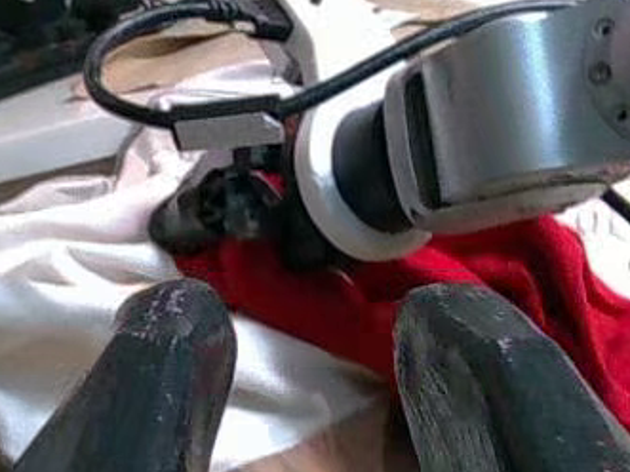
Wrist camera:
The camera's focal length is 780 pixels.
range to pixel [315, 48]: 27 centimetres
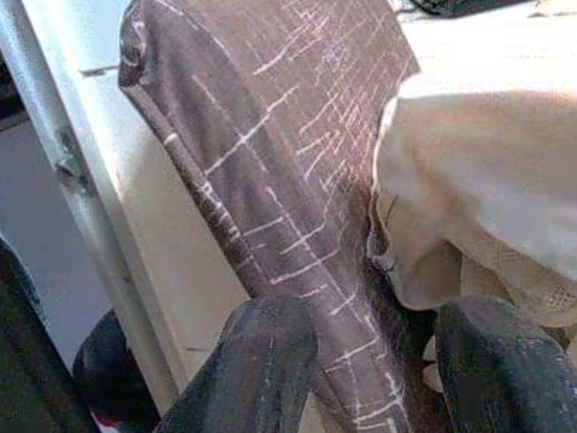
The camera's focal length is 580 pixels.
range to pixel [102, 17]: 45 centimetres
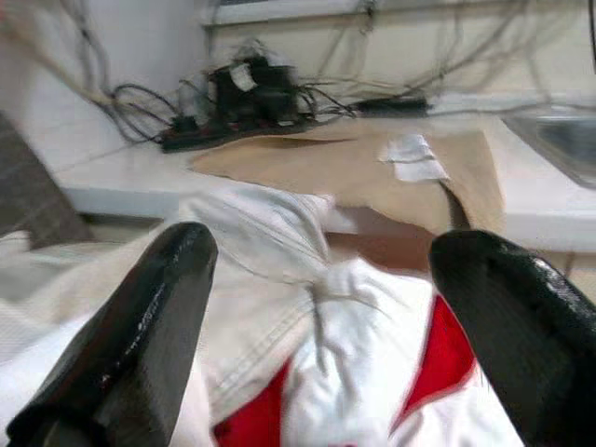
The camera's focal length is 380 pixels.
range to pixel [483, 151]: 48 centimetres
